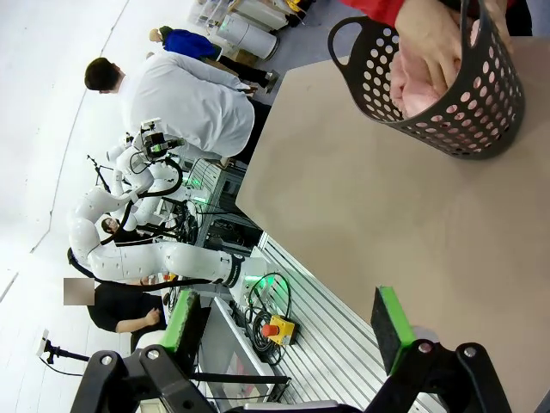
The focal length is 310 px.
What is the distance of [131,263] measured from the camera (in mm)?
946

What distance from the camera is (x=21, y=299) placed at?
95.86 inches

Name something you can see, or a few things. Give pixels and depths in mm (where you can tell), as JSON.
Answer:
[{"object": "towel", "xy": [411, 79]}, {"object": "basket", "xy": [480, 103], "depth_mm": 300}]

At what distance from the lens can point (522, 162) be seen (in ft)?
1.177

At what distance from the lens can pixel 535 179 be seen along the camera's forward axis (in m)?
0.335

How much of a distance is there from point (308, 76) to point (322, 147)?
0.354 meters

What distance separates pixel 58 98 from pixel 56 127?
0.384 metres

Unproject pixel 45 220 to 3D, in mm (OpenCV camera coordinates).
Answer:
(-3248, 118, 3521)

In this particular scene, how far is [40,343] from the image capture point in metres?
0.478

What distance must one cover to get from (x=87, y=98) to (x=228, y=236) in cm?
263.6

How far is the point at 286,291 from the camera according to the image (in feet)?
3.409

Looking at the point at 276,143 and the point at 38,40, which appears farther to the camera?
the point at 38,40

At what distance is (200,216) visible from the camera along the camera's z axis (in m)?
2.319

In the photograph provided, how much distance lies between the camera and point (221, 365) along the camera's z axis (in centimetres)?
127.6

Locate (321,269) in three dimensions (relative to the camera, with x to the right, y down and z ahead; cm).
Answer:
(10.4, 13.1, 69.7)

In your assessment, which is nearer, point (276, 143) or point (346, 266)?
point (346, 266)

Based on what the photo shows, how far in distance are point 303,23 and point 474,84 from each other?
12.789ft

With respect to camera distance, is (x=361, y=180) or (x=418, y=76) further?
(x=361, y=180)
